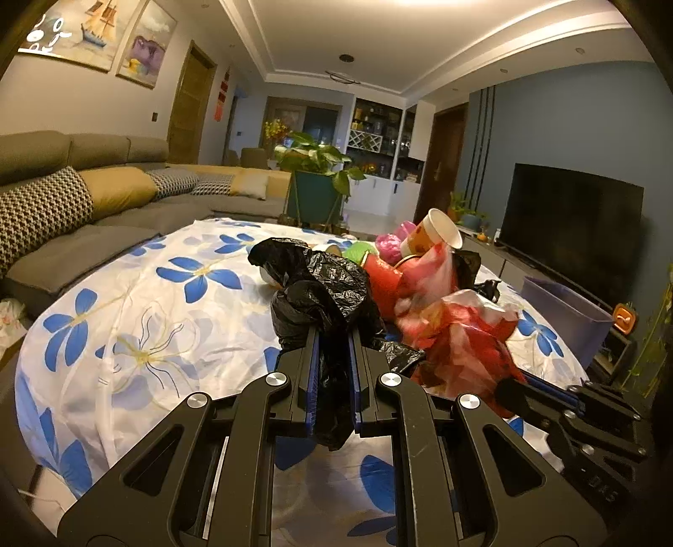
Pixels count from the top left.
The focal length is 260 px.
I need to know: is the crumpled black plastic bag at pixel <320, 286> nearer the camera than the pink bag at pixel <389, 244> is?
yes
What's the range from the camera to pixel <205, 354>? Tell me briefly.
Looks like 0.6 feet.
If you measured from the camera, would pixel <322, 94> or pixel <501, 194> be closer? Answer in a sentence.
Pixel <501, 194> is closer.
